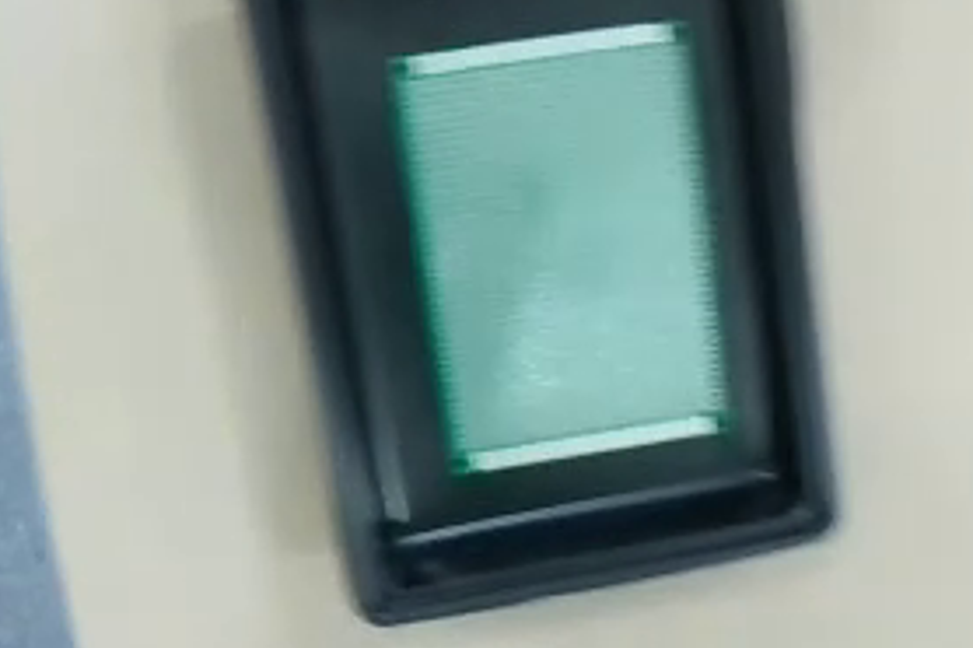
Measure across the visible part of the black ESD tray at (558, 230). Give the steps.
True size ~ 13.1 cm
Opposite edges: (301, 277), (797, 188)
Apparent size = sqrt((797 - 301)**2 + (277 - 188)**2) = 504 px
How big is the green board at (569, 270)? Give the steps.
True size ~ 11.7 cm
Opposite edges: (536, 41), (595, 450)
Apparent size = sqrt((595 - 536)**2 + (450 - 41)**2) = 413 px
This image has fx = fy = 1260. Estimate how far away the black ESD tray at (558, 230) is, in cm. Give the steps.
Depth = focal length * true size / apparent size = 1260 * 13.1 / 504 = 32.8 cm
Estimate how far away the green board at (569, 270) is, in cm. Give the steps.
Depth = focal length * true size / apparent size = 1260 * 11.7 / 413 = 35.7 cm
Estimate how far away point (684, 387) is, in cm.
36.2
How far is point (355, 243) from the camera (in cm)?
34.0
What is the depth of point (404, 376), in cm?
35.2
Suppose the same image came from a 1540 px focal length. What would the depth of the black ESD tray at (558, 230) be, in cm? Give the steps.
Depth = focal length * true size / apparent size = 1540 * 13.1 / 504 = 40.0 cm
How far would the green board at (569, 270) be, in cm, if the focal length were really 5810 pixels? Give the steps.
Depth = focal length * true size / apparent size = 5810 * 11.7 / 413 = 164.6 cm
